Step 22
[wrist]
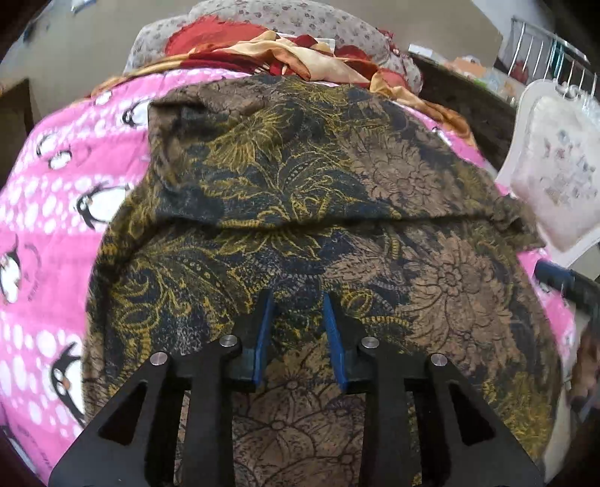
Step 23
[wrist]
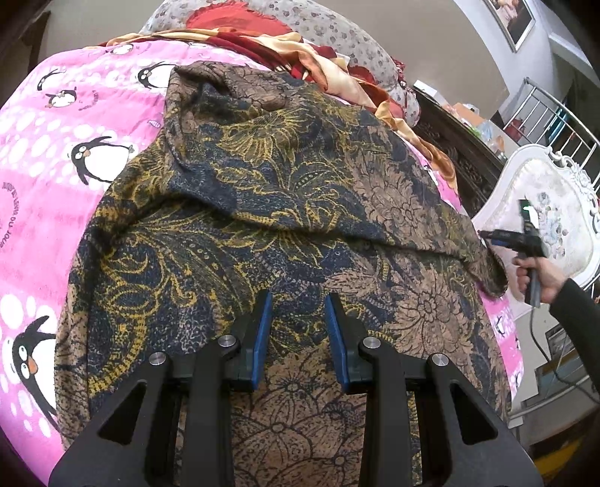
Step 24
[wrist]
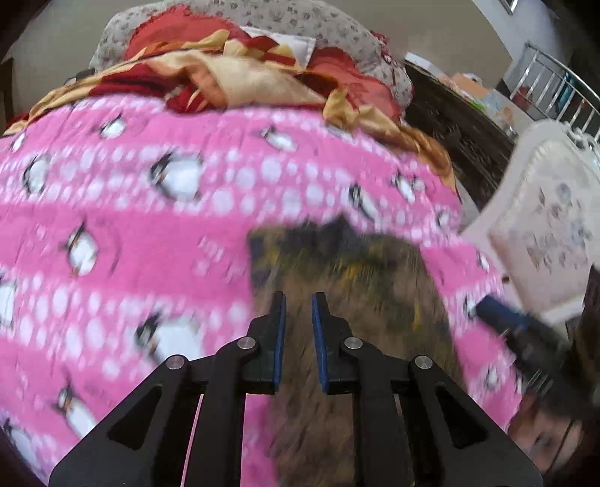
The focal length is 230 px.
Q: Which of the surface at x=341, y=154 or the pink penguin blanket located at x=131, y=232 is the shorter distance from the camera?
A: the pink penguin blanket located at x=131, y=232
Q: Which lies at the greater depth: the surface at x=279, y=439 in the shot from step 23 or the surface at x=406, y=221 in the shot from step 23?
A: the surface at x=406, y=221 in the shot from step 23
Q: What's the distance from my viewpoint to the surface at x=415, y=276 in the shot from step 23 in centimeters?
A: 18.7cm
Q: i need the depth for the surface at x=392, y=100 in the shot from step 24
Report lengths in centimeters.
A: 73.3cm
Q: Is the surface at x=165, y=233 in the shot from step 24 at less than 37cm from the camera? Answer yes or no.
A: yes
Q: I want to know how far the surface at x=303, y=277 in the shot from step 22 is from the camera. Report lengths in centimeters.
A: 12.8cm
